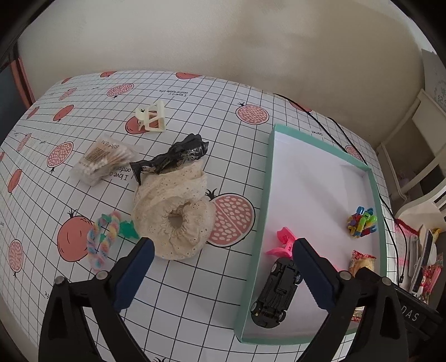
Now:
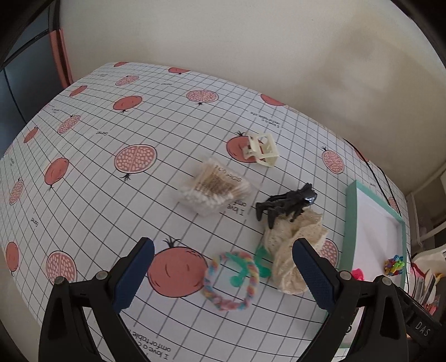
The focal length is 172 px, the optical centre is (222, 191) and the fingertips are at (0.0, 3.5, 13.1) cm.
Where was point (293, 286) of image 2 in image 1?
[174, 249]
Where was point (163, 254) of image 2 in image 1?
[66, 224]
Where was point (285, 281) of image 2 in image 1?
[161, 243]
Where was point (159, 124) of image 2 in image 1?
[80, 123]
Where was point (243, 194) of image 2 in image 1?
[124, 159]
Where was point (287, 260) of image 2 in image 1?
[142, 213]
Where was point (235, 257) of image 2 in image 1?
[108, 218]
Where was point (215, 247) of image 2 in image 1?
[100, 212]
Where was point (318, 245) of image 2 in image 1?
[175, 190]
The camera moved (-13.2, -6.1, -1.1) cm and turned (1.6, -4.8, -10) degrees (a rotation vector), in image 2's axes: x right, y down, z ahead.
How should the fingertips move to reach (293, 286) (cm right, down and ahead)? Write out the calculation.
Same point in image 1: (174, 249)
Lens distortion: too large to triangulate
Depth ≈ 17.2 cm
Right of the camera ≈ 8.6 cm
Down from the camera ≈ 11.4 cm
From the fingertips = (right, down, depth) − fingertips = (8.6, 11.4, 17.2) − (0.0, 3.5, 13.1) = (8.6, 7.9, 4.1) cm
Between the fingers? no
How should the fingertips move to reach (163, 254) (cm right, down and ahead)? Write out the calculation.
Same point in image 1: (66, 224)
Lens distortion: too large to triangulate
Depth ≈ 18.3 cm
Right of the camera ≈ -6.9 cm
Down from the camera ≈ 7.3 cm
From the fingertips = (right, down, depth) − fingertips = (-6.9, 7.3, 18.3) − (0.0, 3.5, 13.1) = (-6.9, 3.8, 5.2) cm
Between the fingers? no
